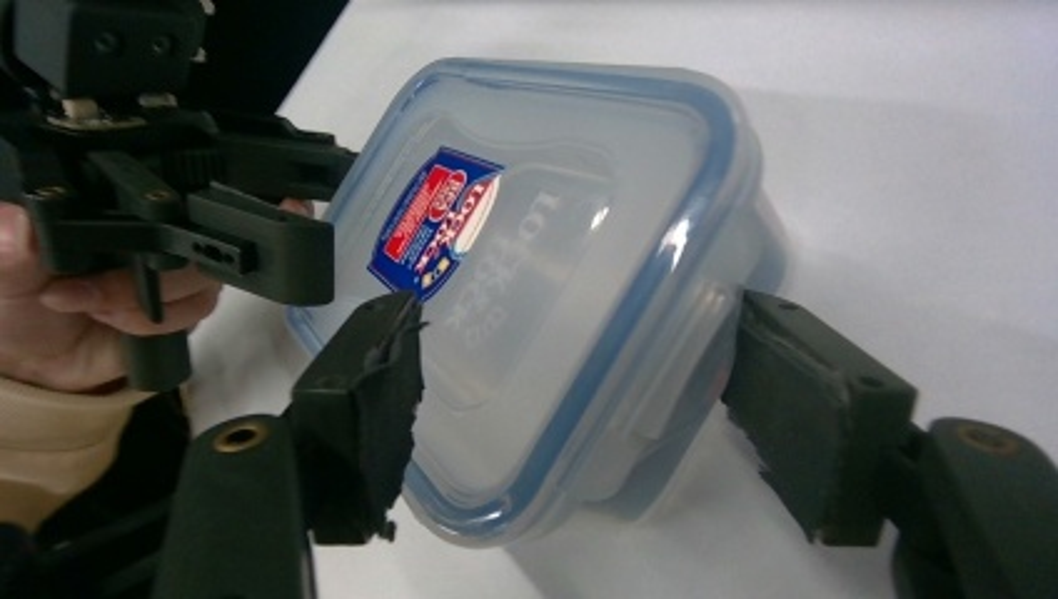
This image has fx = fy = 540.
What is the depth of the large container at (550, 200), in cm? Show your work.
True span ≈ 9.4 cm
Edges: (417, 514), (640, 67)
Span in the image = √((640 - 417)² + (514 - 67)²) = 500 px
Distance from the camera = focal length × true span / span in the image = 540 × 9.4 / 500 = 10.2 cm
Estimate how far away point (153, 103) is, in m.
0.204
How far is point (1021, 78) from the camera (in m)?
0.109
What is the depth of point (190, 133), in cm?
19.9
